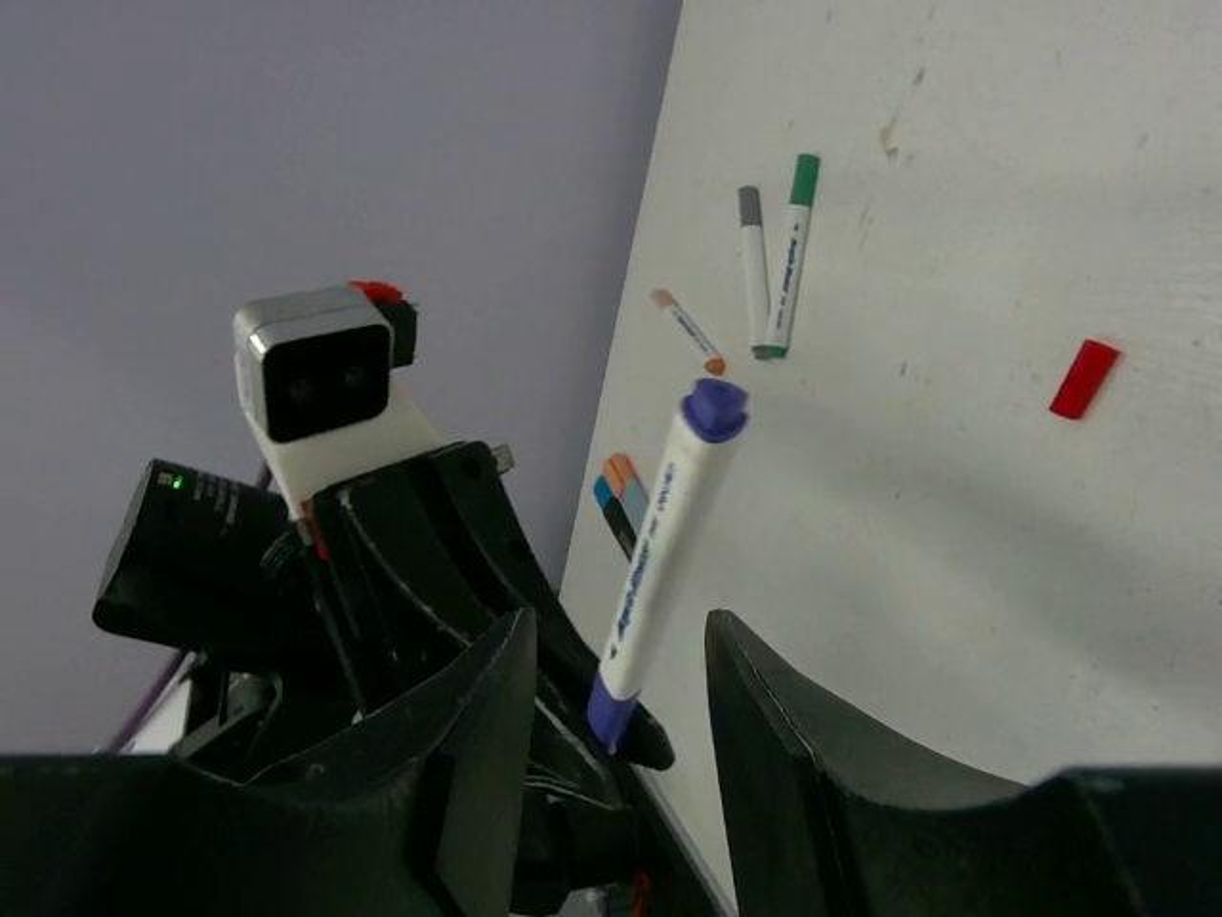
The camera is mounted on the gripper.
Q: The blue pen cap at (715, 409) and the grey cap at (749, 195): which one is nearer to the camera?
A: blue pen cap
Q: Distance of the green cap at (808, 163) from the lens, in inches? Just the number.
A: 18
